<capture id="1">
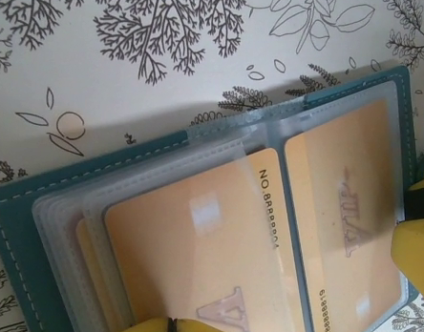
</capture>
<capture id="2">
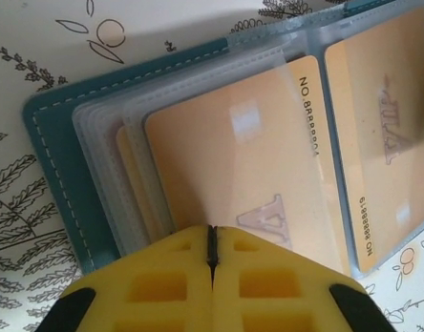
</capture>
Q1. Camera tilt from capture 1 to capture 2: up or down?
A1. down

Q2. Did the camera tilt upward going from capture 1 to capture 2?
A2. no

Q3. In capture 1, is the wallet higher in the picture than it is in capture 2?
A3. no

